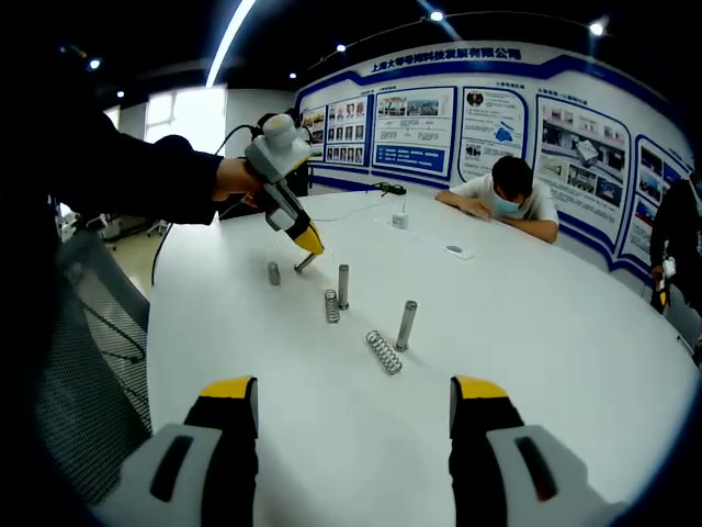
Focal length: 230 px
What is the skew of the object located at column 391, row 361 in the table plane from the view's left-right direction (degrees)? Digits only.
64
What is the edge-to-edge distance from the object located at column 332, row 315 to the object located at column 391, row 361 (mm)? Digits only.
46
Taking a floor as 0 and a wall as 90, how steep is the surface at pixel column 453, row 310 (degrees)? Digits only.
0
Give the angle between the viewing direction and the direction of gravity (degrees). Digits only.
63
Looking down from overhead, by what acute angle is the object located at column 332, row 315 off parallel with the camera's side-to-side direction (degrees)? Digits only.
85
